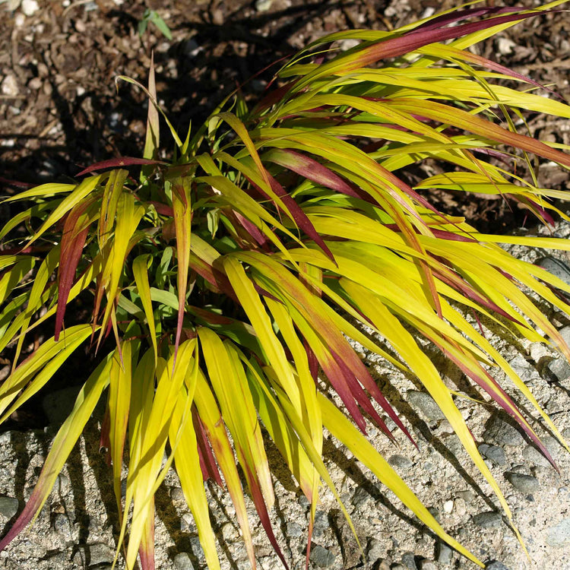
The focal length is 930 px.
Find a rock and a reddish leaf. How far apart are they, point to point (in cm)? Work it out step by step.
Rock: pixel (501, 432), depth: about 58.2 cm
Reddish leaf: pixel (71, 258), depth: about 52.4 cm
Gap across the image: about 27.7 cm
Depth gap = 58.2 - 52.4 = 5.8 cm
Straight-line distance = sqrt(gap across the image^2 + depth gap^2) = sqrt(27.7^2 + 5.8^2) = 28.3 cm
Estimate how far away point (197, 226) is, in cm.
63.9
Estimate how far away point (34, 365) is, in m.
0.55
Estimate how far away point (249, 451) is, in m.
0.52
